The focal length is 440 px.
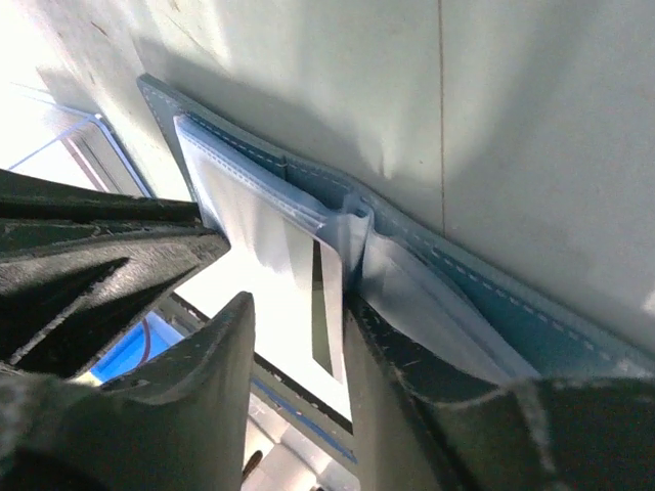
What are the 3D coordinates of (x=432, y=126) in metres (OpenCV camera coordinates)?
(0.019, -0.022, 0.083)

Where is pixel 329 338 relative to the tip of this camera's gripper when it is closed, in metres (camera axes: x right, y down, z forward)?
(0.011, 0.015, 0.005)

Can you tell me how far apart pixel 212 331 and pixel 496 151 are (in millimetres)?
72

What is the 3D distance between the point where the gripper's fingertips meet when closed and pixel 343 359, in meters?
0.028

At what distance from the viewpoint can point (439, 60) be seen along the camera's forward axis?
7.3cm

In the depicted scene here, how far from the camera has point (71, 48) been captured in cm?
16.3

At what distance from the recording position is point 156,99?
0.140 metres

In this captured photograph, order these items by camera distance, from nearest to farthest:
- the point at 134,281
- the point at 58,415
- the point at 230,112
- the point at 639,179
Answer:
the point at 58,415, the point at 639,179, the point at 230,112, the point at 134,281

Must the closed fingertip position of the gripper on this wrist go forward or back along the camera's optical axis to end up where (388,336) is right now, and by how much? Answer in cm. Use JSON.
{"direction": "back", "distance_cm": 4.7}

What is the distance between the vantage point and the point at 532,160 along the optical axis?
7.5 cm

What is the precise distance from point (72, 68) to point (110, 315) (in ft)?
0.344

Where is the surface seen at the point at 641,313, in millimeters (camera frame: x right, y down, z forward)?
(56, 12, 82)

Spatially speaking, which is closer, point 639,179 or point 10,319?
point 639,179

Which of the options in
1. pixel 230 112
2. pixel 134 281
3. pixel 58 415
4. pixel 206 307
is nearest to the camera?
pixel 58 415

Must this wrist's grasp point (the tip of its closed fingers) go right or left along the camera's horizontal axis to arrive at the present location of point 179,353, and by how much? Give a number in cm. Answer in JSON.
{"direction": "left", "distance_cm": 2.0}

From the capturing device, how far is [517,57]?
6.5cm

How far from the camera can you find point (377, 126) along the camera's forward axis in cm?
9.1

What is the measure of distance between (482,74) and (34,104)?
278 mm

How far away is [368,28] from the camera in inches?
3.00

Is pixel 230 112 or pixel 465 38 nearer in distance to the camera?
pixel 465 38

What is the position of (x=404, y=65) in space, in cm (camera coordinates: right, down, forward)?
(1.3, -3.1, 7.7)

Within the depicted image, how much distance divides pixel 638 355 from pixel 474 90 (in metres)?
0.061

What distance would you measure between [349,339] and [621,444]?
9.9cm

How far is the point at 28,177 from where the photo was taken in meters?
0.142

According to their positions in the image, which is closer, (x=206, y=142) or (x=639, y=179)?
(x=639, y=179)

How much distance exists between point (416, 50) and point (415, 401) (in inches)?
2.18

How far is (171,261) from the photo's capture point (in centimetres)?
15.2
